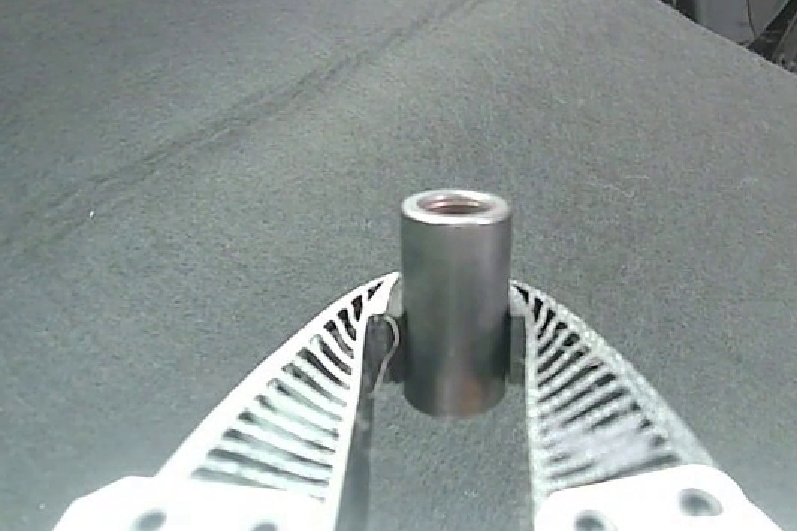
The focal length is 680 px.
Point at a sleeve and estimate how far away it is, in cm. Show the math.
Pixel: (456, 272)
Edges: (449, 416), (455, 189)
Apparent size = sqrt((455 - 449)**2 + (416 - 189)**2) = 227 px
Physical size ~ 4.1 cm
Distance = focal length * physical size / apparent size = 680 * 4.1 / 227 = 12.3 cm
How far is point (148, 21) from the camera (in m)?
0.357
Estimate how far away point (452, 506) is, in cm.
21.8
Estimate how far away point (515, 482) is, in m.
0.226
